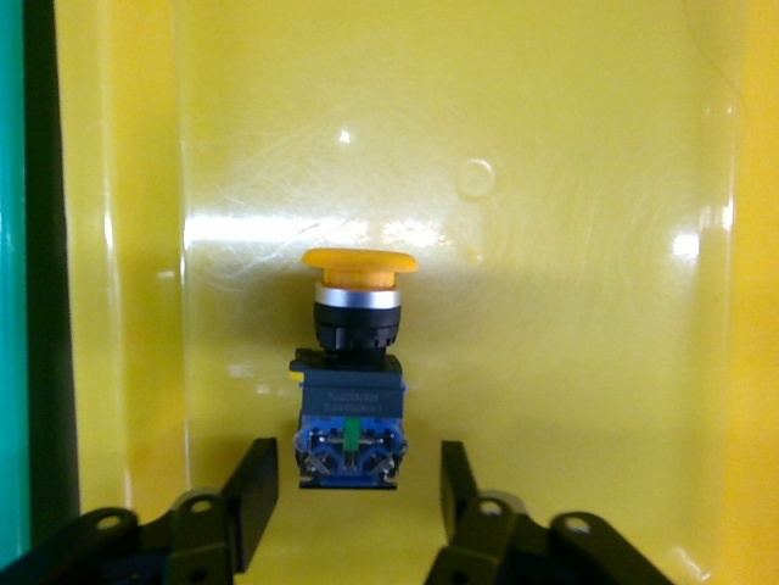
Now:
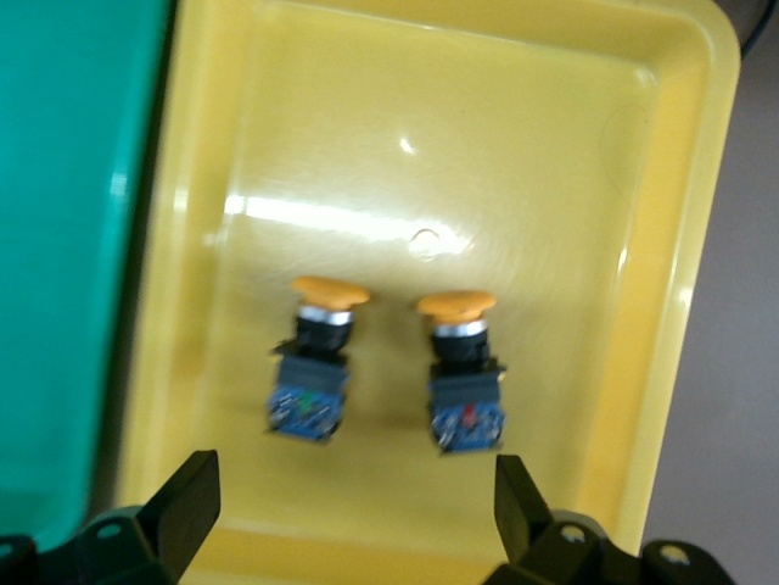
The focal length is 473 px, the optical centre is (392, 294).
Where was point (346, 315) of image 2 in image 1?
[390, 294]
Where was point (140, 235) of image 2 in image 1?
[53, 232]
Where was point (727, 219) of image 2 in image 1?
out of view
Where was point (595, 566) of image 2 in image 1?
on the gripper
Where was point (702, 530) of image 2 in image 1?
out of view
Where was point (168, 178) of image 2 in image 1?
[78, 126]
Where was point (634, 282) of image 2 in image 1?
[760, 187]
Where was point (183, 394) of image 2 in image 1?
[161, 457]
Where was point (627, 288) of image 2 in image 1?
[749, 198]
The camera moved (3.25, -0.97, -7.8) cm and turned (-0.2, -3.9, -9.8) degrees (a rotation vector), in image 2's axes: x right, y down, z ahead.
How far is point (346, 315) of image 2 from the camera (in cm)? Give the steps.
Same point in image 1: (390, 294)
Lens distortion: small
With the camera's turn undone = (390, 294) rotated by (0.2, 3.9, 9.8) degrees = (422, 295)
Parallax in x = 422 − 346 = 76 px
Pixels from centre = 422 − 392 = 30 px
Depth = (focal length × move right − pixels from centre × move ahead) ÷ parallax = (473 × 3.25 − 30 × (-7.8)) ÷ 76 = (1537.25 − (-234)) ÷ 76 = 1771.25 ÷ 76 = 23.3 cm
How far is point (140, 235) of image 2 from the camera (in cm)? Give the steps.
Same point in image 1: (53, 232)
Lens distortion: small
With the camera's turn undone = (53, 232) rotated by (0.2, 3.9, 9.8) degrees = (114, 181)
Parallax in y = 181 − 235 = -54 px
Pixels from centre = 181 − 294 = -113 px
Depth = (focal length × move down − pixels from centre × move ahead) ÷ parallax = (473 × (-0.97) − (-113) × (-7.8)) ÷ (-54) = (-458.81 − 881.4) ÷ (-54) = -1340.21 ÷ (-54) = 24.8 cm
